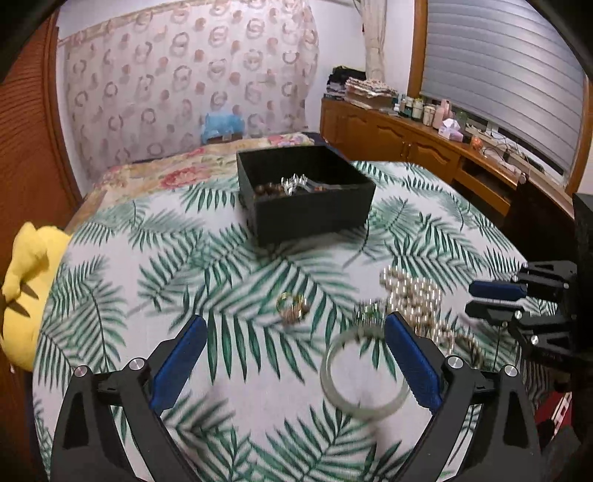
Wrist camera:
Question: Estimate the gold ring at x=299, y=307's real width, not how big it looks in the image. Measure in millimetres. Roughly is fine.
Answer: Best guess: 27 mm.

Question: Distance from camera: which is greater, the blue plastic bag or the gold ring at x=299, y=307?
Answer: My answer is the blue plastic bag.

